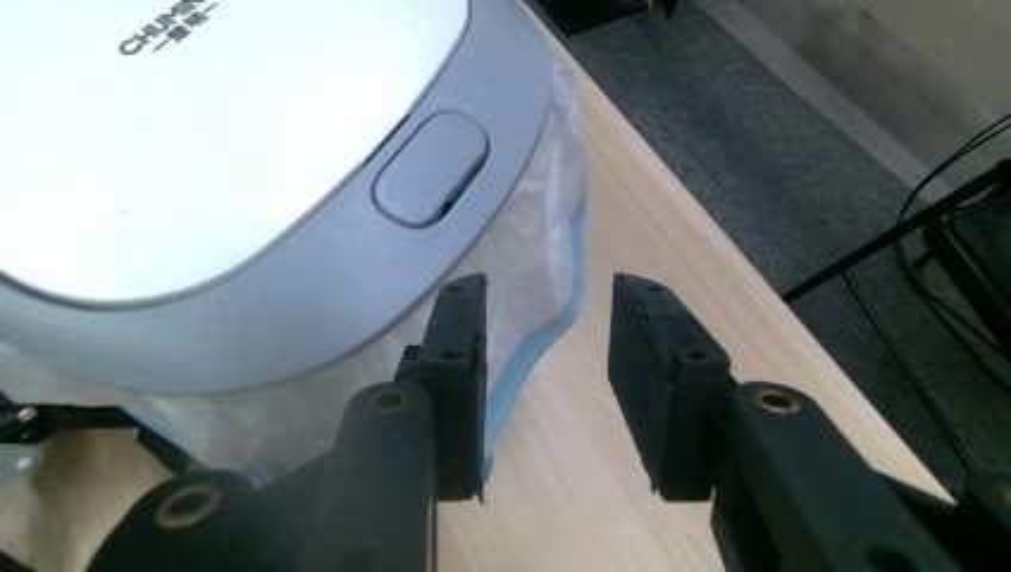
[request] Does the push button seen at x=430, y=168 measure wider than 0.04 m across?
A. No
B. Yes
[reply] A. No
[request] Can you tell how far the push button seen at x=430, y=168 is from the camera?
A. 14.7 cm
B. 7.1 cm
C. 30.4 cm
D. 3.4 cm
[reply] A. 14.7 cm
